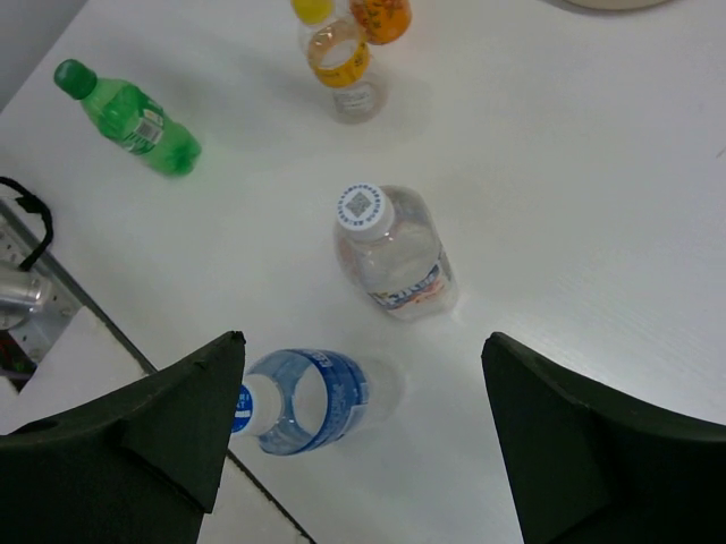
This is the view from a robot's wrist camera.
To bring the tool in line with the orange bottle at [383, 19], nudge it right.
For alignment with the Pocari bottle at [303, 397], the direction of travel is left.
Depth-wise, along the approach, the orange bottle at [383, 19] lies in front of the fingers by 42.4 cm.
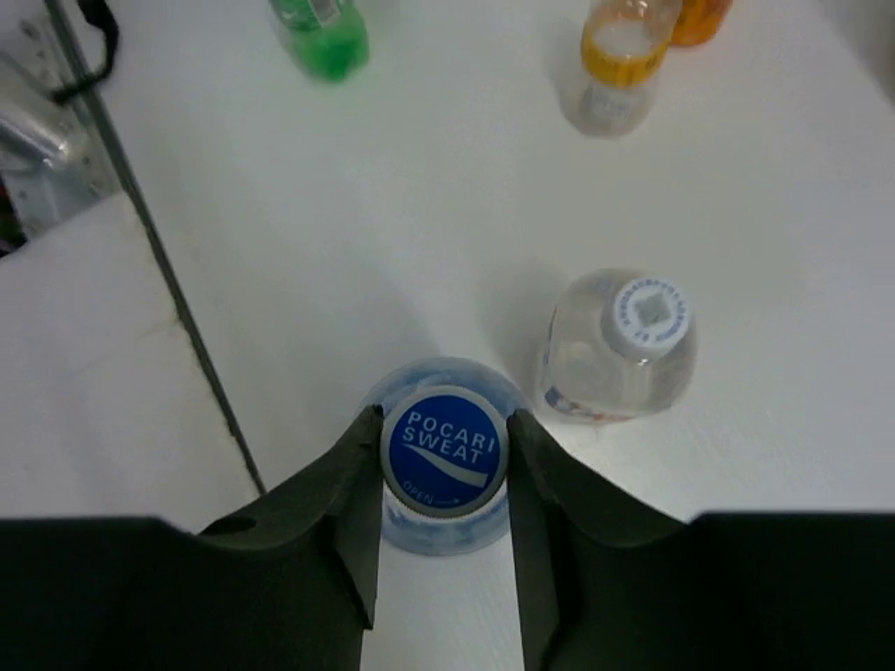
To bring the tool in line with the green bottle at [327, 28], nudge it left.
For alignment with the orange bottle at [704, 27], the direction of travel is right.
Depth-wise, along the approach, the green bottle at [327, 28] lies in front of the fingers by 35.5 cm.
